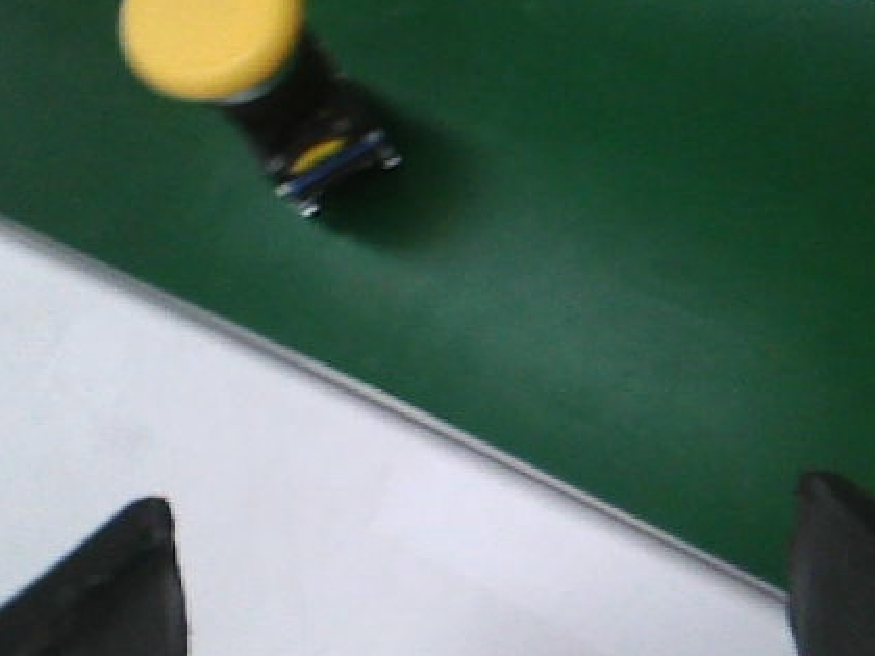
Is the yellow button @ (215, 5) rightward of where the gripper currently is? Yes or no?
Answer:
no
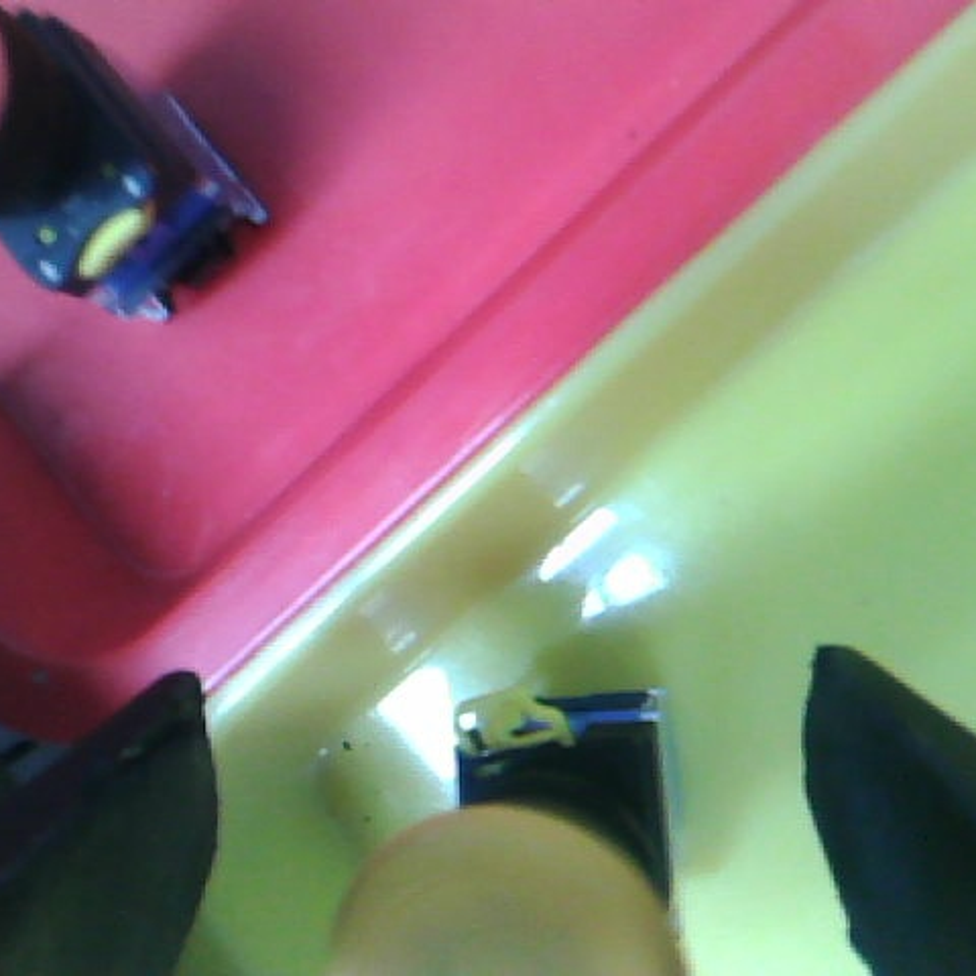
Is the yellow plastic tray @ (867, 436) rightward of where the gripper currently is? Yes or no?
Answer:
yes
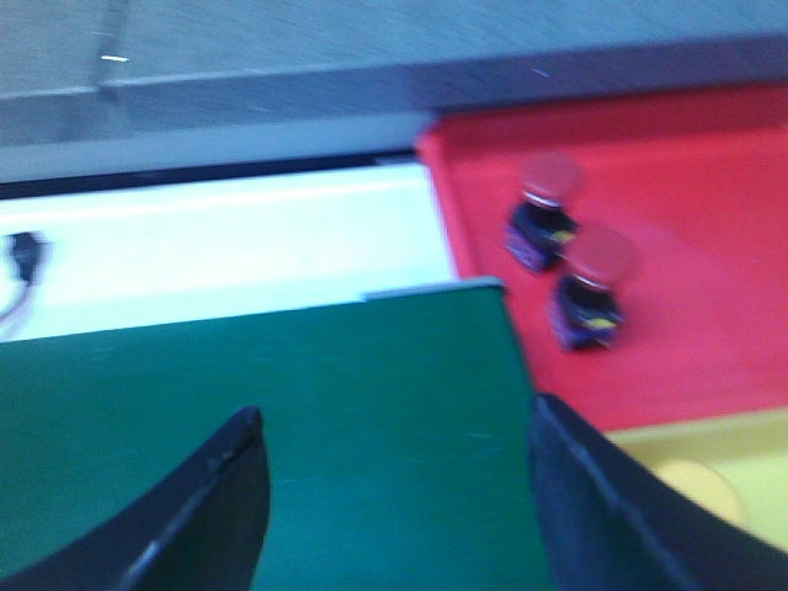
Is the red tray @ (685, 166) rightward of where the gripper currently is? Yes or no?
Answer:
yes
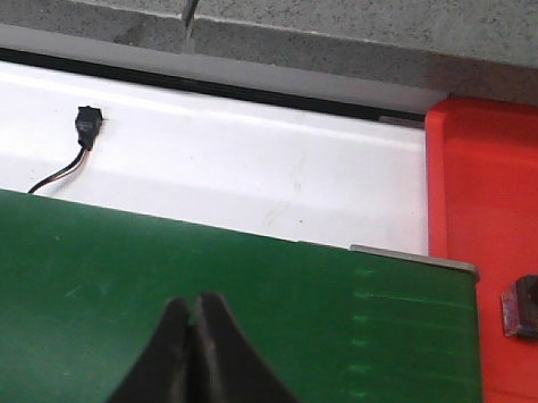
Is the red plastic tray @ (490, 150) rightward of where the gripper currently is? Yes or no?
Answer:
yes
